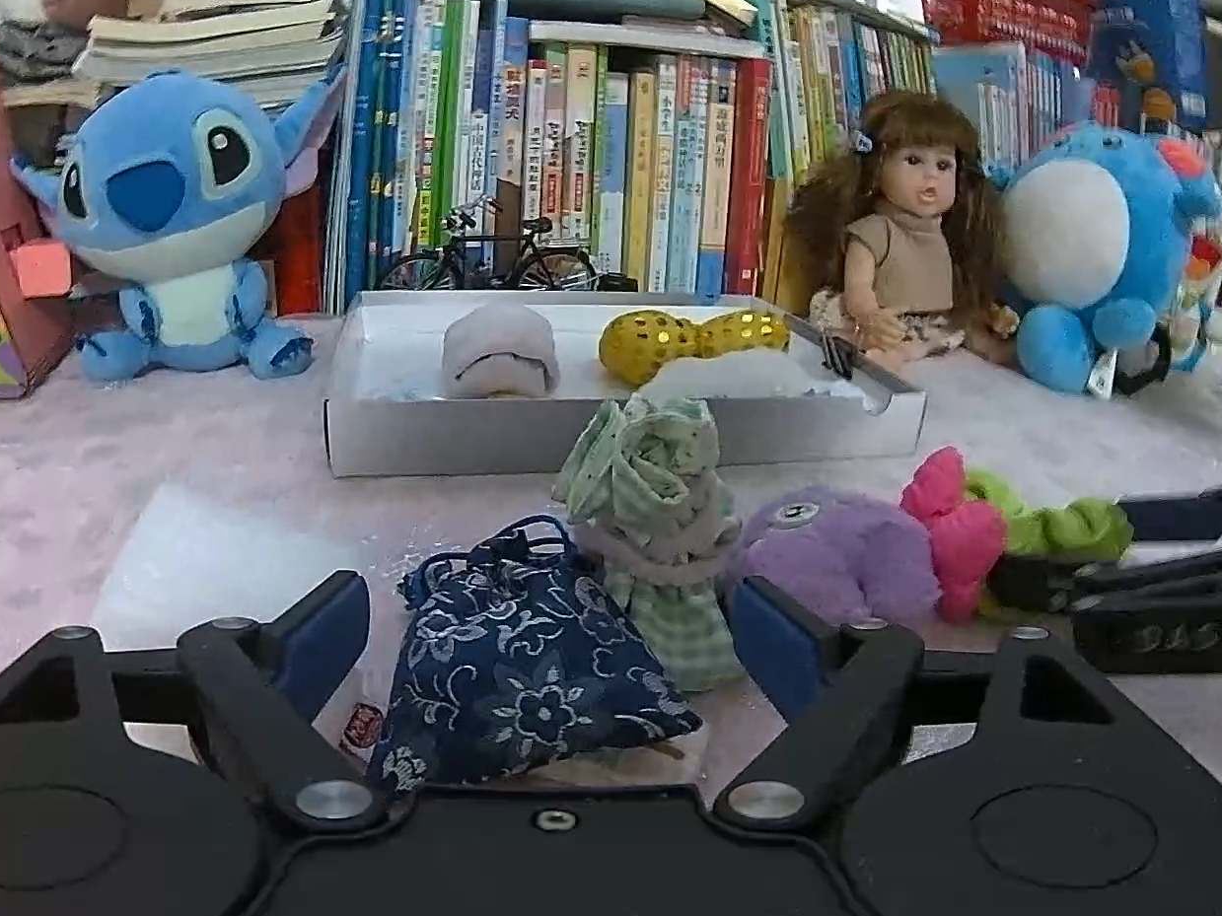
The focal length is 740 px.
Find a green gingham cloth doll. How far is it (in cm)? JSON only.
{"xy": [644, 496], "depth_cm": 18.5}
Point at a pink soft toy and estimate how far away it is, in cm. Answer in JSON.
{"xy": [967, 532], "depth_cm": 21.9}
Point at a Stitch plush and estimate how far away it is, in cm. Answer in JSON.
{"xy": [167, 189], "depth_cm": 35.0}
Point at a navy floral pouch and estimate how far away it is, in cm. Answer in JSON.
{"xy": [523, 666], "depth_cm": 16.0}
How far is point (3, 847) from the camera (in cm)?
4.2
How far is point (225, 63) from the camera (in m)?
0.44
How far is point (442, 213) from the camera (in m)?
0.56
